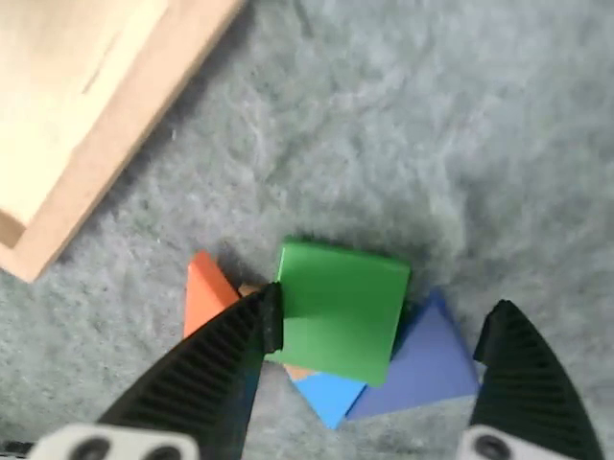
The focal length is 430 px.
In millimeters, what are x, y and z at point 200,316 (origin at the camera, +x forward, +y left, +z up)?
(130, 35, -26)

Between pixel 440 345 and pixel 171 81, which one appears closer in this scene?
pixel 171 81

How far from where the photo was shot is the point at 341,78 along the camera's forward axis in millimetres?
96

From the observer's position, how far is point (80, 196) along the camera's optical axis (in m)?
0.111

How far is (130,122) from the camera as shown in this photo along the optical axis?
0.098m

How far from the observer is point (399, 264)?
11.5cm

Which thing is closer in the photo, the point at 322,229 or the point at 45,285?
the point at 322,229

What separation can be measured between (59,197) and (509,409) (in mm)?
115

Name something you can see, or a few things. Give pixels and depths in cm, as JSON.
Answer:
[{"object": "purple triangle", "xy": [427, 370], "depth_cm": 13.3}, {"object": "green square", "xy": [342, 311], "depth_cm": 12.3}]

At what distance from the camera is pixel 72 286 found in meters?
0.144

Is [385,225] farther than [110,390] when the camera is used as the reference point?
No

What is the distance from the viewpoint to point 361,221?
0.116m

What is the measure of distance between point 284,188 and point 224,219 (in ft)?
0.069

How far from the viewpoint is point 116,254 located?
133 millimetres

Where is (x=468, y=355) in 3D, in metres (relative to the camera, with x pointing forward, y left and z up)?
(0.132, -0.046, -0.038)

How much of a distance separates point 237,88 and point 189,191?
33 millimetres

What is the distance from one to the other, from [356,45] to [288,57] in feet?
0.049

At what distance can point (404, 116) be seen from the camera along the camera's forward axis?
9.9 centimetres
